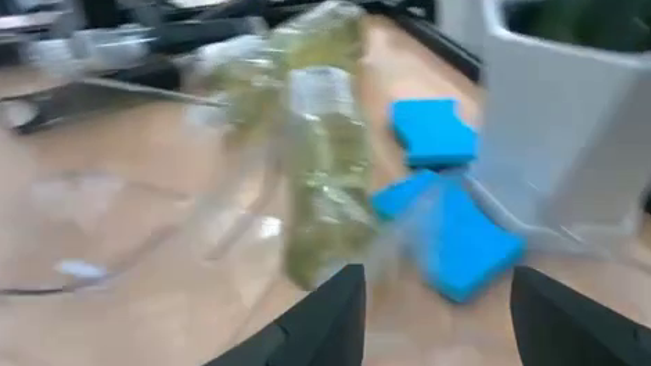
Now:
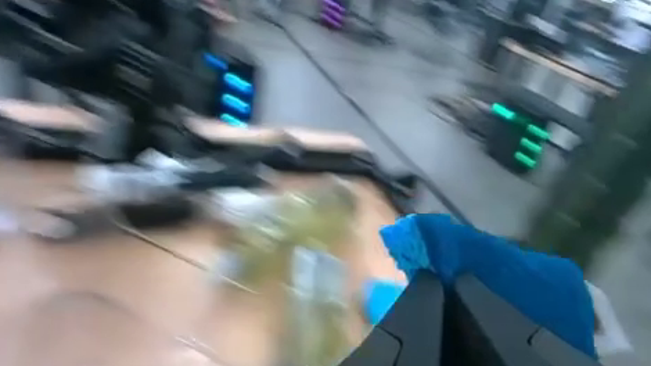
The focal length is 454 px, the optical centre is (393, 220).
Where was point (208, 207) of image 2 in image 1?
[195, 66]
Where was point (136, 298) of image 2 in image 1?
[132, 167]
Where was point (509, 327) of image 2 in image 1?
on the gripper
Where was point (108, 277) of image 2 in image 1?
[98, 154]
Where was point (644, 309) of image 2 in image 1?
out of view
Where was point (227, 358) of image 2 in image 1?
[244, 204]
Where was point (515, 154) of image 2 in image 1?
out of view
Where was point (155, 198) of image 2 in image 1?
[130, 65]
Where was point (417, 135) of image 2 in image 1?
hidden
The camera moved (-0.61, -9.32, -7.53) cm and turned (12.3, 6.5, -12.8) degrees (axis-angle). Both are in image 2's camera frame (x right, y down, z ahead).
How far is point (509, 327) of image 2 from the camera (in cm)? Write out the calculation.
Same point in image 1: it moves with the camera, so can't triangulate
Estimated depth ≈ 7.3 cm
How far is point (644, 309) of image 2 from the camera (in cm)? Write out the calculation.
Same point in image 1: out of view, so can't triangulate
Estimated depth ≈ 226.7 cm
